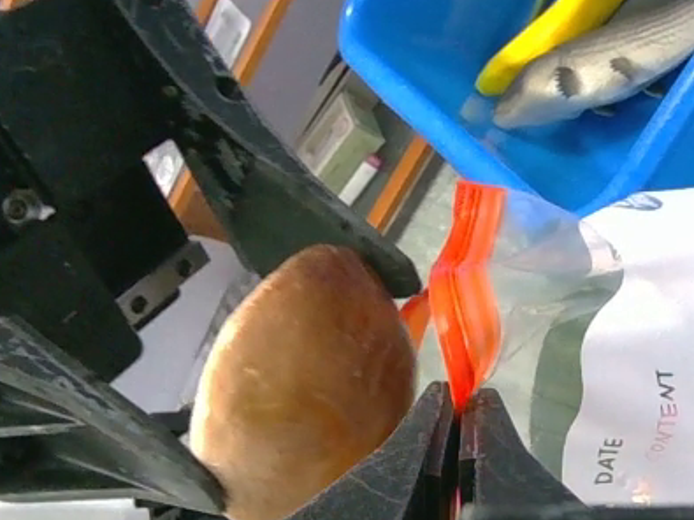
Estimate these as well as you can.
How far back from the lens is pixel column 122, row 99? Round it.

It's 10 inches away.

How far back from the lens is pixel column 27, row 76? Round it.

It's 9 inches away.

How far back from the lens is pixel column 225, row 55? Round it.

It's 24 inches away.

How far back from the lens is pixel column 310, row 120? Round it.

It's 28 inches away.

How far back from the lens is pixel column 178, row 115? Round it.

It's 9 inches away.

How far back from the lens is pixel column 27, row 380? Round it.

It's 7 inches away.

